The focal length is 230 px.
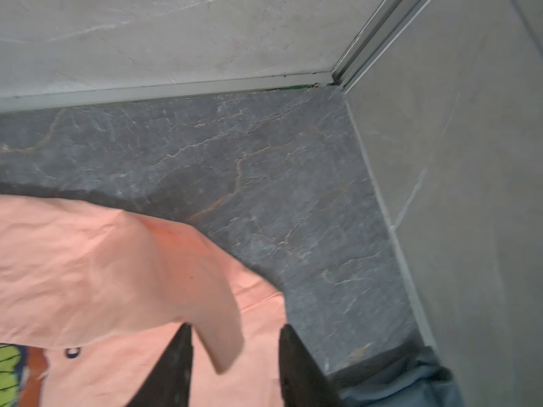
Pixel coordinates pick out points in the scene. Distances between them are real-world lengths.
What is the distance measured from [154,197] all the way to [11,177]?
16.0cm

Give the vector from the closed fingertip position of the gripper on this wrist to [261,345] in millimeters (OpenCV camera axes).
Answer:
(2, 111, 185)

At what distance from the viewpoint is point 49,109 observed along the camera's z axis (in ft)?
0.816

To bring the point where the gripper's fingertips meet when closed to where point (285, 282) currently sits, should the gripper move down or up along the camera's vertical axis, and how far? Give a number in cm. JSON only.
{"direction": "down", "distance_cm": 4.7}

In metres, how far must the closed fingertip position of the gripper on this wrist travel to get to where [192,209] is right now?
0.215

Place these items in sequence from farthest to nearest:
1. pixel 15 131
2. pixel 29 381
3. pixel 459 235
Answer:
1. pixel 459 235
2. pixel 15 131
3. pixel 29 381

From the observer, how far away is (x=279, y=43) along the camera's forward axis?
1.102ft

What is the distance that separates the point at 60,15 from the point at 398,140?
1.533 ft

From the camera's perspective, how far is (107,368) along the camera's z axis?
0.712 feet

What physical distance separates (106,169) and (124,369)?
21.7 cm

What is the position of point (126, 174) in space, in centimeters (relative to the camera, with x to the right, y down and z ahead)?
(-18.5, -3.5, 26.5)

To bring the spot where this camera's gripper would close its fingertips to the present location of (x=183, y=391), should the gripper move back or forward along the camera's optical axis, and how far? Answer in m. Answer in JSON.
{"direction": "back", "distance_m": 0.029}

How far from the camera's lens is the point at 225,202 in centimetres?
30.1

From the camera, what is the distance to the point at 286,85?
38.5cm

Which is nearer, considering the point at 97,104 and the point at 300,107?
the point at 97,104

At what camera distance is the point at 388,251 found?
0.371 metres

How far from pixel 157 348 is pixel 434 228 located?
1.351ft

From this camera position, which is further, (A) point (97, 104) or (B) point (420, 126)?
(B) point (420, 126)

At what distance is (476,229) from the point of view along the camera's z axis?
0.338m

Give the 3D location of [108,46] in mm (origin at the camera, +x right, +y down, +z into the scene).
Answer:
(-193, -175, 243)

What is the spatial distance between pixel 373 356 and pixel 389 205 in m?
0.233

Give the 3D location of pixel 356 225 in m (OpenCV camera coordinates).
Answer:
(0.122, 0.031, 0.362)

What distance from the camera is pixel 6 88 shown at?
23.7 centimetres

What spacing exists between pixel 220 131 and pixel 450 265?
38.1 centimetres

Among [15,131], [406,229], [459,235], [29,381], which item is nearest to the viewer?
[29,381]

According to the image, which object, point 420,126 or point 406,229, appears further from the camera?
point 406,229

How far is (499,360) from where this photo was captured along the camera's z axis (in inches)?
13.57
